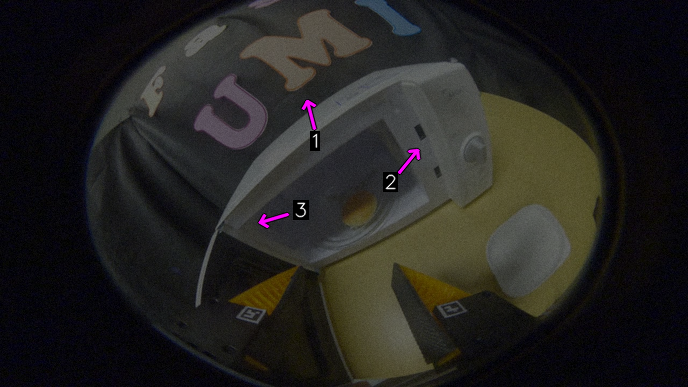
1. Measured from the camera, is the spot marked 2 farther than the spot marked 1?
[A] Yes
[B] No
B
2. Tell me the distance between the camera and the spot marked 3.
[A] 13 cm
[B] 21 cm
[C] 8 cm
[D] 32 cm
D
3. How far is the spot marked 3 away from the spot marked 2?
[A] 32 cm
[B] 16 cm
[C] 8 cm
A
